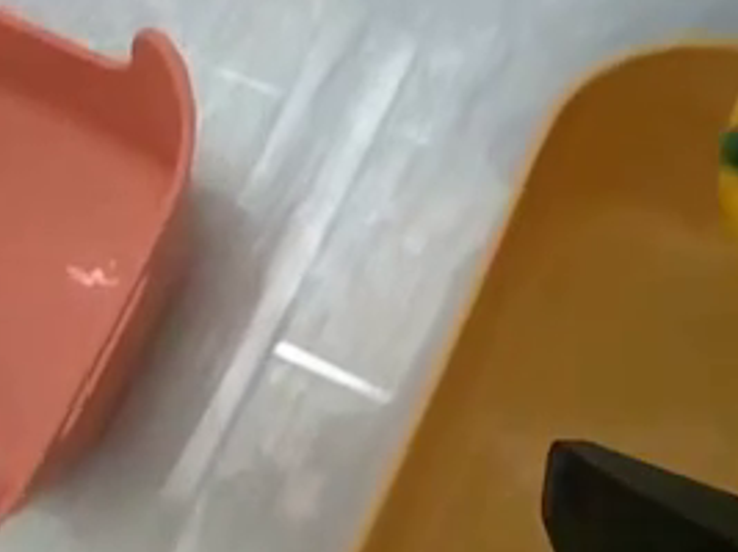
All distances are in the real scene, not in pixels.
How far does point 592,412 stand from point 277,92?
0.136 m

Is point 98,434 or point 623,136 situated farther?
point 98,434

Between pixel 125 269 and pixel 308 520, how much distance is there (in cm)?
9.6

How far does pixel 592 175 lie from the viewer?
254 millimetres

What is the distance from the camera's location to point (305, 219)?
0.284m

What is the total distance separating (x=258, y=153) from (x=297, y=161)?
13 mm

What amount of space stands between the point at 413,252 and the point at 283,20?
8.7cm

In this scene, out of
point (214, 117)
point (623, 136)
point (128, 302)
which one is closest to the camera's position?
point (128, 302)

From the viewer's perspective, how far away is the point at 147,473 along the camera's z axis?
26.9cm

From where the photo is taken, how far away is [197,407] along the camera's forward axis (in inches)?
10.73

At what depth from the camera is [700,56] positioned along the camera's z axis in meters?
0.205

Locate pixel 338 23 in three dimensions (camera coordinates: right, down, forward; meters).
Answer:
(-0.011, -0.080, 0.295)

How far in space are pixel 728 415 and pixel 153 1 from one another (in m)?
0.216

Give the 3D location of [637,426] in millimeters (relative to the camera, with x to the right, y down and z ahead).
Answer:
(74, 43, 271)

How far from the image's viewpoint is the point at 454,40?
29.4 cm

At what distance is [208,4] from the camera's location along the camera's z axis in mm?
296

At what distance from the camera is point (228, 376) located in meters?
0.274

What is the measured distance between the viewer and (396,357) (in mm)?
276

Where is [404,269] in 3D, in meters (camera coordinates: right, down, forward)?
(0.010, -0.002, 0.281)

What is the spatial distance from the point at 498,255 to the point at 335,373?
0.090 m

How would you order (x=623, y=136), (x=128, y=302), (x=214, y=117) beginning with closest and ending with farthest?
(x=128, y=302), (x=623, y=136), (x=214, y=117)

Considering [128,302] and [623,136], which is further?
[623,136]
